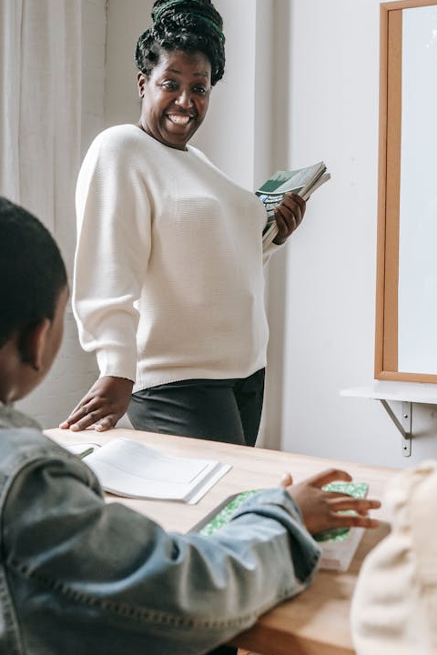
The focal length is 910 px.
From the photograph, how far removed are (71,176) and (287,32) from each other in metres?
0.84

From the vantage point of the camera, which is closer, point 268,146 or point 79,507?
point 79,507

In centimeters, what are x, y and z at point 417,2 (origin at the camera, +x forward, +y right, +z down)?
(258, 58, -94)

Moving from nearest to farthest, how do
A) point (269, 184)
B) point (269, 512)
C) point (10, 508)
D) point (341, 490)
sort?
1. point (10, 508)
2. point (269, 512)
3. point (341, 490)
4. point (269, 184)

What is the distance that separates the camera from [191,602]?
2.57ft

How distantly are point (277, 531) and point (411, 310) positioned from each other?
1.78m

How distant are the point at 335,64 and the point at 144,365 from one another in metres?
1.44

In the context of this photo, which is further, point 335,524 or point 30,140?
point 30,140

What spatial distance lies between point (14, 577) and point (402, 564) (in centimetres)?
30

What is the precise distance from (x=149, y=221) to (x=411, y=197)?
1.13 metres

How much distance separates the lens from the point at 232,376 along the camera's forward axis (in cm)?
181

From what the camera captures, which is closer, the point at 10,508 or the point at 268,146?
the point at 10,508

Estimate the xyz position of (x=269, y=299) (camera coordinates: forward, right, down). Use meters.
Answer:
(2.94, 0.17, -0.09)

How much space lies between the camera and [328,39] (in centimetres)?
281

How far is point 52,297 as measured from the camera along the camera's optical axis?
828mm

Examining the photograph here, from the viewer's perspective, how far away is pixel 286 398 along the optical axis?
2.93 metres

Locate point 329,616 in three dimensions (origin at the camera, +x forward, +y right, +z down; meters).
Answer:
(0.89, 0.11, 0.27)

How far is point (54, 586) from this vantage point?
0.72m

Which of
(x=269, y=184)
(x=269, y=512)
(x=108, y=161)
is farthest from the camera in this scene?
(x=269, y=184)

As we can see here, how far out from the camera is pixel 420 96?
8.51 feet

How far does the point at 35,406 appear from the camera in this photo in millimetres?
2804

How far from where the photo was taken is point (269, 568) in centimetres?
89

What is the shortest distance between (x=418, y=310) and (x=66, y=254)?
3.52 ft
